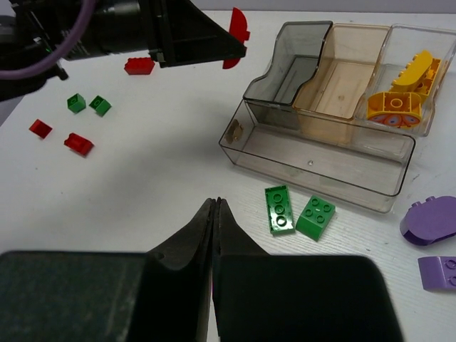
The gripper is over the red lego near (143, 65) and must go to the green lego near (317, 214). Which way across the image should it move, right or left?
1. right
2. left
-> 1
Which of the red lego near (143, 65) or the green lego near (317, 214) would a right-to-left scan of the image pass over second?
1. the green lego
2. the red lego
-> 2
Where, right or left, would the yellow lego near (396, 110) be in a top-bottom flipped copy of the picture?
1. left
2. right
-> 2
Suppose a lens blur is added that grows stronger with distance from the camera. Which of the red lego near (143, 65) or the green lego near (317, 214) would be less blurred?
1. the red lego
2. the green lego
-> 2
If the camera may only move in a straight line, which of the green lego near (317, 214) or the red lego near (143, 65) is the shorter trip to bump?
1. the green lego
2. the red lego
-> 1
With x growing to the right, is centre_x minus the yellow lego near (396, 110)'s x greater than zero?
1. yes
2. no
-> 2
